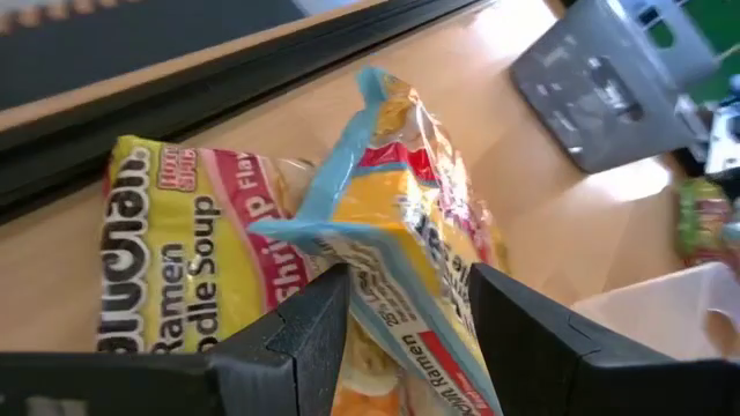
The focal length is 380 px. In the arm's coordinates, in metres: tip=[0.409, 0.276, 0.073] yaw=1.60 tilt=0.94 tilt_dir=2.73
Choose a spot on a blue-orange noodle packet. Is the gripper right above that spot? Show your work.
Blue-orange noodle packet: pixel (399, 220)
Where the gripper would land: (407, 277)
Error right in the image ≈ -0.010 m
Error up in the image ≈ 0.011 m
Image right, in the arm's axes = (cos(yaw), sin(yaw)) = (cos(1.60), sin(1.60)) = (-0.029, 1.000)
Image up, in the arm's axes = (-sin(yaw), cos(yaw)) = (-1.000, -0.029)
Move = error right × image right + error up × image up = -0.010 × (-0.029, 1.000) + 0.011 × (-1.000, -0.029) = (-0.011, -0.010) m
Goal = tip + move = (0.409, 0.276) + (-0.011, -0.010) = (0.398, 0.266) m
Distance to move = √((-0.011)² + (-0.010)²) = 0.015 m
Lined up (within 0.02 m)? 0.015 < 0.02, so yes
